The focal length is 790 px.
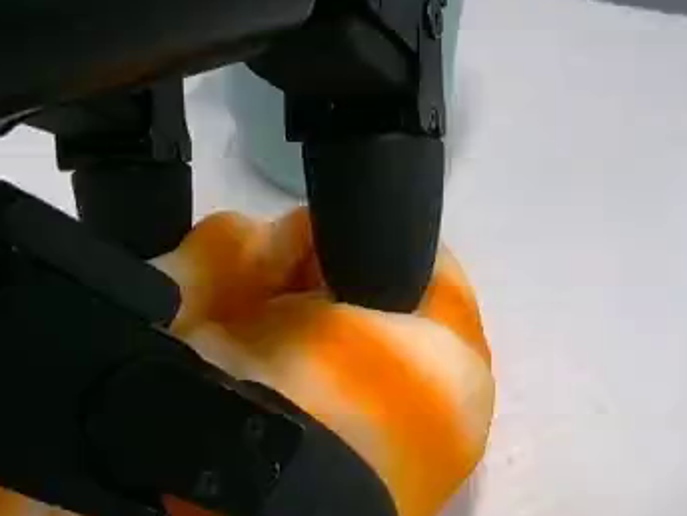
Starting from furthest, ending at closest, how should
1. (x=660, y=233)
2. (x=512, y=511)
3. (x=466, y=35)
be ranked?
1. (x=466, y=35)
2. (x=660, y=233)
3. (x=512, y=511)

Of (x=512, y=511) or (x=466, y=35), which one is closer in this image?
(x=512, y=511)

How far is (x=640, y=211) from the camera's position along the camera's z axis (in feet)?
0.841

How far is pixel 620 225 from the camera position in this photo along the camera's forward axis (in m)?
0.252

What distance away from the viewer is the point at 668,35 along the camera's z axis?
0.330 meters

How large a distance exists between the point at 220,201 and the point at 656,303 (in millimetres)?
138

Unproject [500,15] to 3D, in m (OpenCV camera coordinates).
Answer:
(0.068, -0.107, 0.341)

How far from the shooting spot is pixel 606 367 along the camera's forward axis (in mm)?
214

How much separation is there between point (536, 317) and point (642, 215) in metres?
0.059

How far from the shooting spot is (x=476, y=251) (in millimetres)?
244

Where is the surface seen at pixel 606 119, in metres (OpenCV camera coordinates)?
(0.097, -0.051, 0.290)

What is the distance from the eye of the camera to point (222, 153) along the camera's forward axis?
0.278 meters

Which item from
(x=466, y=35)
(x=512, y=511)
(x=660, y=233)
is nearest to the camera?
(x=512, y=511)

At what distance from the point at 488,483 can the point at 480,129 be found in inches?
5.47

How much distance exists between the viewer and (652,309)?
228 mm

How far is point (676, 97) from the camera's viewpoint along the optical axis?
0.984ft

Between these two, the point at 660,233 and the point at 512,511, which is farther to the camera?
the point at 660,233

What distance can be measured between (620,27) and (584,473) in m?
0.215

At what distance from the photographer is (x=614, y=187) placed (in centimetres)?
26.4

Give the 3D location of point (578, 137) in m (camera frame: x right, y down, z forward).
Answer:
(0.084, -0.044, 0.282)

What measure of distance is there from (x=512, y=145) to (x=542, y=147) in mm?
10

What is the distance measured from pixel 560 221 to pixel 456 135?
0.175ft
